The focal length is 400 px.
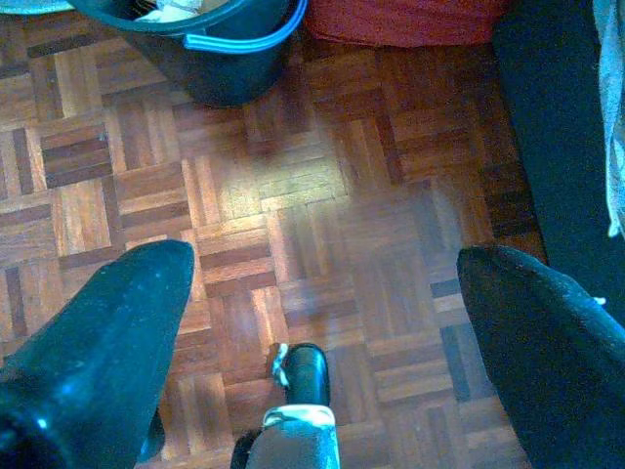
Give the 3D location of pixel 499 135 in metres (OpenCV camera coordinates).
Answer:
(0.313, -0.164, 0.661)

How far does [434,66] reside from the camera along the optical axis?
26.51 inches

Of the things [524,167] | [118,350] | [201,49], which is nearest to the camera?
[118,350]

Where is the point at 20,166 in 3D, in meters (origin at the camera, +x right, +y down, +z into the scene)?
(-0.532, -0.119, 0.705)

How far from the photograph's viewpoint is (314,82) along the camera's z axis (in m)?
0.684

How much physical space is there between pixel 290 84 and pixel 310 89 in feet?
0.116

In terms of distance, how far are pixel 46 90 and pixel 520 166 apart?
84.7 centimetres

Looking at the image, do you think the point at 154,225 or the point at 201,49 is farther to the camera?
the point at 154,225

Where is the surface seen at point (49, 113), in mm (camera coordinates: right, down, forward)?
(-481, -215, 705)

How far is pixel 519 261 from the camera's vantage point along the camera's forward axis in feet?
0.260

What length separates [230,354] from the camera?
0.663 m

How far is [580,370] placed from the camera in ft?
0.215

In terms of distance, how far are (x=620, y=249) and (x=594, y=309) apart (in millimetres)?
467

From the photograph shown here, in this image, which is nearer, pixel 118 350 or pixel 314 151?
pixel 118 350

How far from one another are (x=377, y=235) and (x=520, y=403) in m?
0.585

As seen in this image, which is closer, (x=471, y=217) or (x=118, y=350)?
(x=118, y=350)

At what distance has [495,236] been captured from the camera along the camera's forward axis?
653 mm

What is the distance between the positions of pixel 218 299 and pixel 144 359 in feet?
2.041

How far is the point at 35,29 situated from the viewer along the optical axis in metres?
0.712

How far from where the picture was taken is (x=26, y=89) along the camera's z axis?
70.9 cm

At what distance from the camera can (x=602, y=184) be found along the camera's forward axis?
42.3 centimetres

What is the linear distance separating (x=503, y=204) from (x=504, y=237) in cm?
5.6

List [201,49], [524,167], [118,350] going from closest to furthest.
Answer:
[118,350], [201,49], [524,167]
